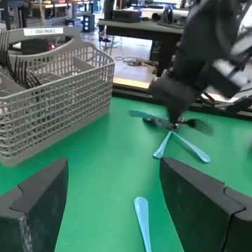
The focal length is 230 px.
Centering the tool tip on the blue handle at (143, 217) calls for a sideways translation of 5 centimetres to the right.
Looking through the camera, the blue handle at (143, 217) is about 32 centimetres away.
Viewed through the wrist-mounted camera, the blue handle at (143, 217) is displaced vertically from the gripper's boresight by 17 centimetres down.
